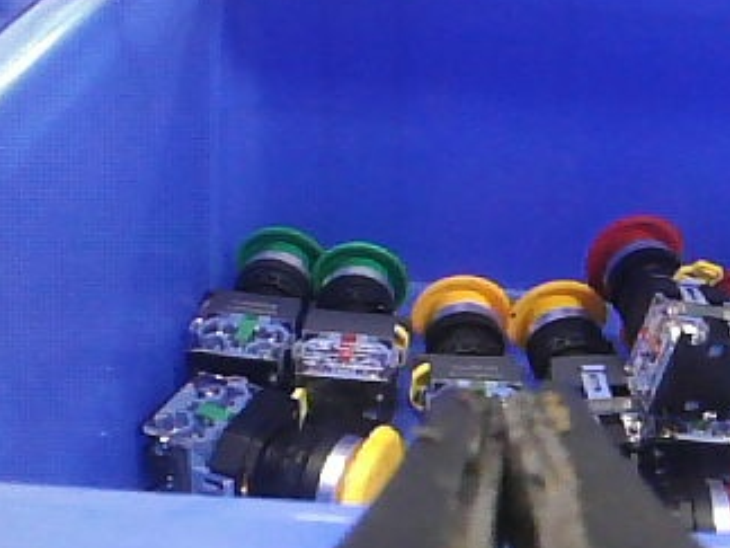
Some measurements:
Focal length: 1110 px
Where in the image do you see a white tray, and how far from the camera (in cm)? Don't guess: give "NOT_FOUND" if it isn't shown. NOT_FOUND
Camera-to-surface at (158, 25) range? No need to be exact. Approximately 36 centimetres.
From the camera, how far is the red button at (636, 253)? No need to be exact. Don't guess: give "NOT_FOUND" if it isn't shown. Approximately 40 centimetres.
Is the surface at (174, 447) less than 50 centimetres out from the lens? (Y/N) Y.
